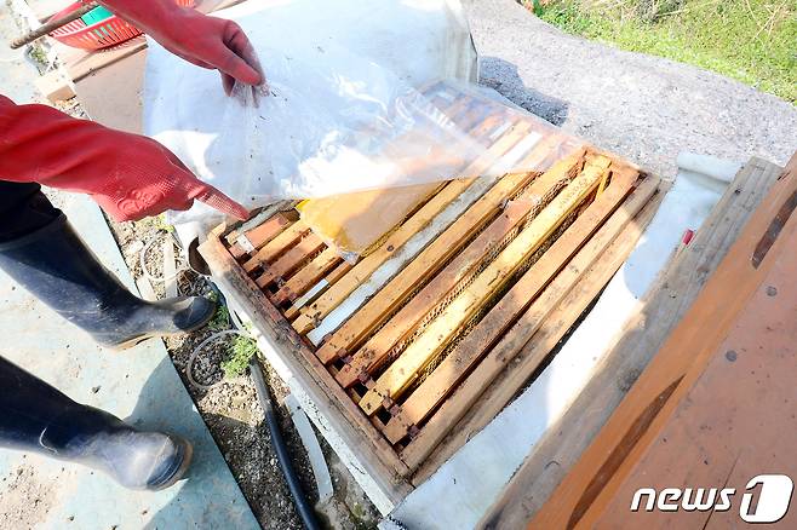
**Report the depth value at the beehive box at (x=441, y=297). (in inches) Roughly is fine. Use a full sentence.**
Measured from the camera, the beehive box at (x=441, y=297) is 25 inches away.

